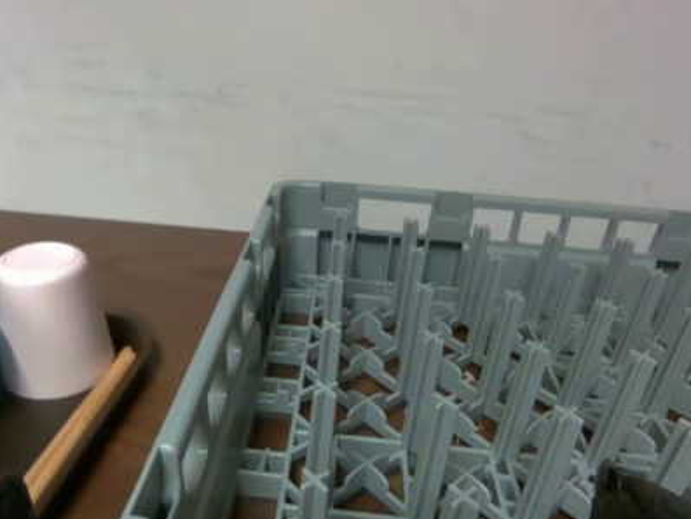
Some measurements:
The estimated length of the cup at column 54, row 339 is 4 inches.
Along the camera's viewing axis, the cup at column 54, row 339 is 14 inches out.
